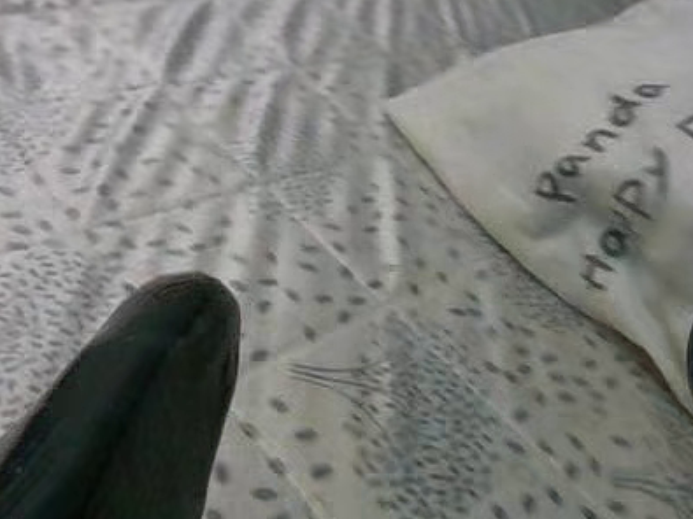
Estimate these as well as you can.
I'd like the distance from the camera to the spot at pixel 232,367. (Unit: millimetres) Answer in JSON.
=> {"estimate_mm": 102}
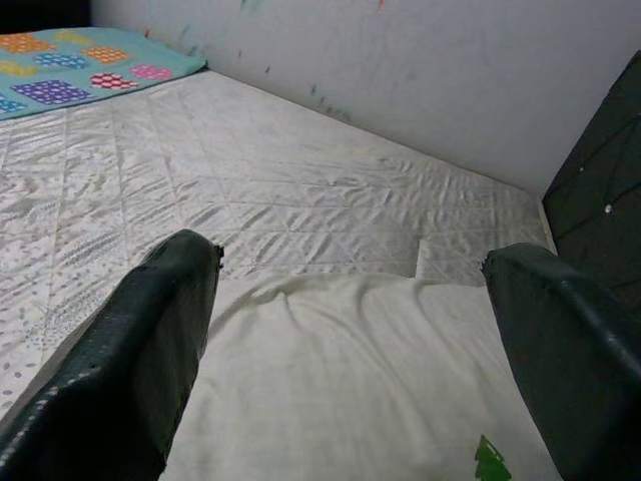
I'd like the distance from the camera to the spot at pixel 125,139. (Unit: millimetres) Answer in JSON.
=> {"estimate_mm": 919}
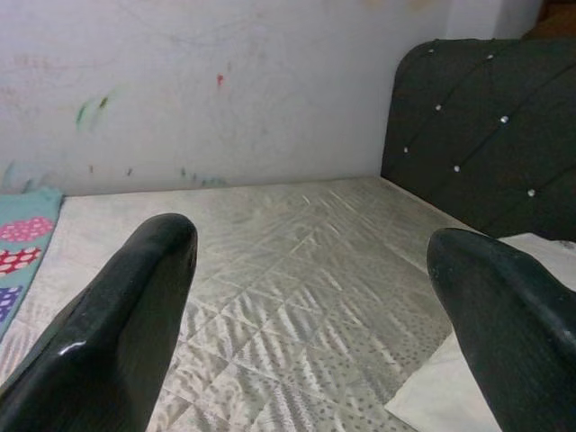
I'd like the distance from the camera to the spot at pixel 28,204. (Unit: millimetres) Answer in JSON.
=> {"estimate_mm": 1084}
